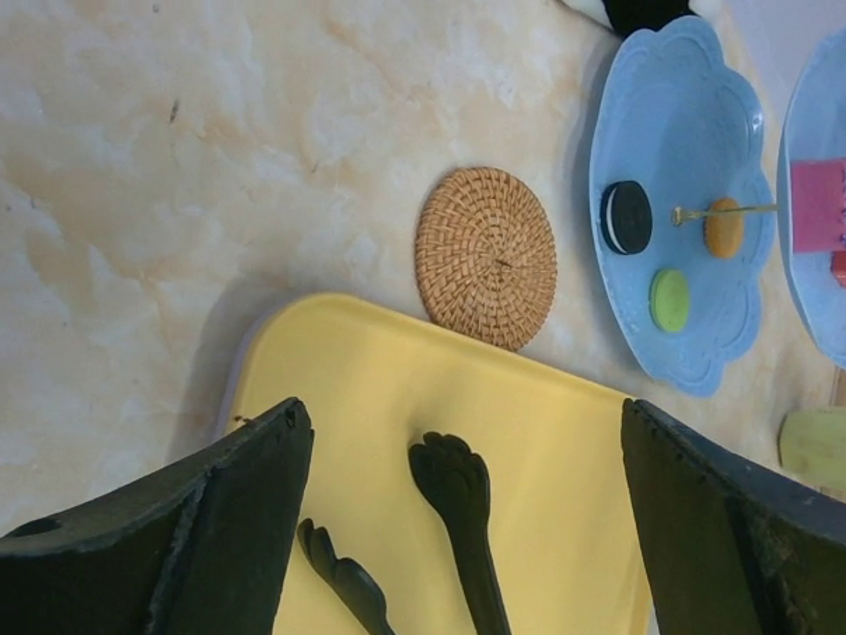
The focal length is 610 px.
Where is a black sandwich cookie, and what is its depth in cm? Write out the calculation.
Pixel: (626, 213)
Endpoints: (626, 181), (626, 254)
Apparent size = 254 − 181 = 73 px
True size ≈ 4.5 cm
Distance = focal length × true size ÷ apparent size = 610 × 4.5 ÷ 73 = 37.6 cm
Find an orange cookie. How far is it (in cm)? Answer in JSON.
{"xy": [716, 239], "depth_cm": 47.1}
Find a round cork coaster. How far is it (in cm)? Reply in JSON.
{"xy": [486, 265], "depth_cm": 30.9}
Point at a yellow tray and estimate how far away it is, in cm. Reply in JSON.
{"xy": [391, 377], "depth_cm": 26.6}
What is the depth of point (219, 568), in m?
0.10
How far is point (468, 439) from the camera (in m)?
0.30
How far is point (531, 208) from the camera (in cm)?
33.2
